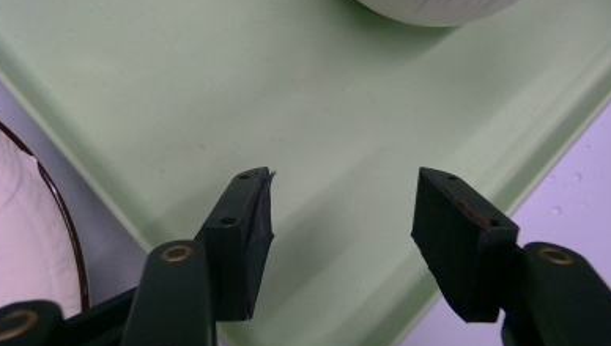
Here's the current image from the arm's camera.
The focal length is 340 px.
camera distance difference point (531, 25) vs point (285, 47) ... 2.6 cm
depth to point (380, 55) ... 16.6 cm
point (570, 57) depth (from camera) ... 18.4 cm
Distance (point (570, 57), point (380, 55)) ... 11.0 cm
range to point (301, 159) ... 14.7 cm
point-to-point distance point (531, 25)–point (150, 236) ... 21.7 cm
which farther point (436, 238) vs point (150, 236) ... point (150, 236)
